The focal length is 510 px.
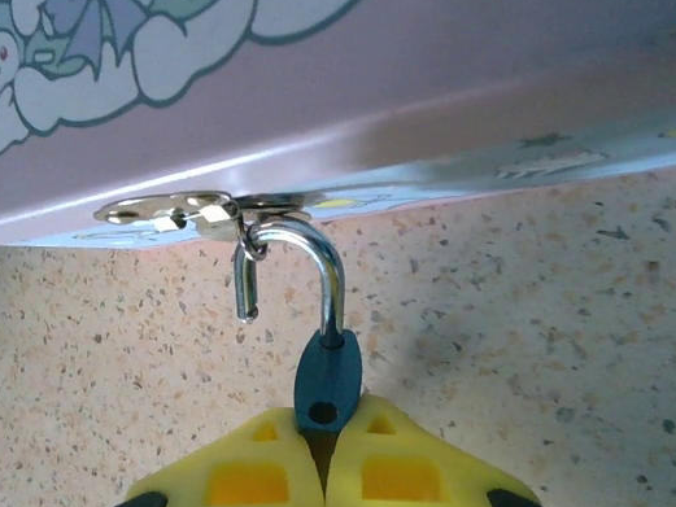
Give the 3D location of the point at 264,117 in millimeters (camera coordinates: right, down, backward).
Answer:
(-8, -14, -51)

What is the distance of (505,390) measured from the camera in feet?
0.369

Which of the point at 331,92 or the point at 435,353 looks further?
the point at 435,353

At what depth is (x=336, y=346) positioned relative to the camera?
9.4 cm

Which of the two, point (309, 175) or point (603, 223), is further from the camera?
point (603, 223)

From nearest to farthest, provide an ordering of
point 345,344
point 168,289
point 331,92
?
1. point 331,92
2. point 345,344
3. point 168,289

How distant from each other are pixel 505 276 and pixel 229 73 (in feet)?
0.266

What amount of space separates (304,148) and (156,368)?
0.131 metres

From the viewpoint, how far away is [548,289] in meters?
0.109

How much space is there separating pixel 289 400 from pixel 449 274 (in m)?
0.056

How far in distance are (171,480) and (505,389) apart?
75 mm

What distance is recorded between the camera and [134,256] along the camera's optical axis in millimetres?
166

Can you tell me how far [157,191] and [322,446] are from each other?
0.044m

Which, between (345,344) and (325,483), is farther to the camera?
(345,344)

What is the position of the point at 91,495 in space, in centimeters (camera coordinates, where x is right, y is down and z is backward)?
(-8.6, 8.5, -17.4)

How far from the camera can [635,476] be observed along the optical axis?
0.101 meters

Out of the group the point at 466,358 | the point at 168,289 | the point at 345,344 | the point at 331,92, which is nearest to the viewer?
the point at 331,92

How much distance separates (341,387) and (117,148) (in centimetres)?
5.3

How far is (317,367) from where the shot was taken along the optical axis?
0.091 m

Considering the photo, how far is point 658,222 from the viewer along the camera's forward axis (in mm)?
100

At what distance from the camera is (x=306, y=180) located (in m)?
0.060

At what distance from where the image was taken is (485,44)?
4.2 centimetres

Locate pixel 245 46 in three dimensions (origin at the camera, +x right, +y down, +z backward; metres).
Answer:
(-0.009, -0.021, -0.051)
